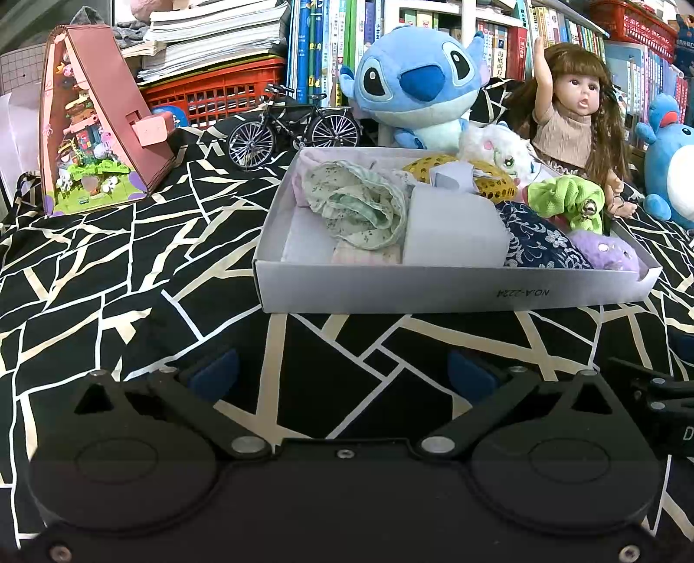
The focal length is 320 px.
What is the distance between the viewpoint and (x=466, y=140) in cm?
28.2

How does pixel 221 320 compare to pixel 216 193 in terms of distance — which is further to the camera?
pixel 216 193

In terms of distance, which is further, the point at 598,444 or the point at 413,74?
the point at 413,74

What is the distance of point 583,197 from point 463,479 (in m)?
0.257

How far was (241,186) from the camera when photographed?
0.323 m

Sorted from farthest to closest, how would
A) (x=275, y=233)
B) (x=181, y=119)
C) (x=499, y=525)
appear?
(x=181, y=119) → (x=275, y=233) → (x=499, y=525)

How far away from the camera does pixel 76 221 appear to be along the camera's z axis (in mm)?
280

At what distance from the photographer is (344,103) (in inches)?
15.44

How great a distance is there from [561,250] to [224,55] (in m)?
0.414

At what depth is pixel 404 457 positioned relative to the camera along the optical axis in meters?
0.056

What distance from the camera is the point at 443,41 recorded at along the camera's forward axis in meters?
0.265

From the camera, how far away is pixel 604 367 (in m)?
0.136

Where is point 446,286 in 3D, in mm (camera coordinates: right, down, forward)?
(52, 7, 161)

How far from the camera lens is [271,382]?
0.141 m

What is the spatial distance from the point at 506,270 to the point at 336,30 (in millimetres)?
388

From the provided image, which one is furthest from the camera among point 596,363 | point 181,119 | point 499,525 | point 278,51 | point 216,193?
point 181,119

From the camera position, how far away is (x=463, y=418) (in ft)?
0.220

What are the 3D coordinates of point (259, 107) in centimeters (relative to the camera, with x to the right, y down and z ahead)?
(-11.0, -21.3, 36.7)

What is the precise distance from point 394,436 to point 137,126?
15.63 inches

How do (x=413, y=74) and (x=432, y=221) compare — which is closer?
(x=432, y=221)

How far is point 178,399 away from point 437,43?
36.0 centimetres

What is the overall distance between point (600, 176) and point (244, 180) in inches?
18.38

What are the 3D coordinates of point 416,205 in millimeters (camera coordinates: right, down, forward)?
(40, -39, 179)
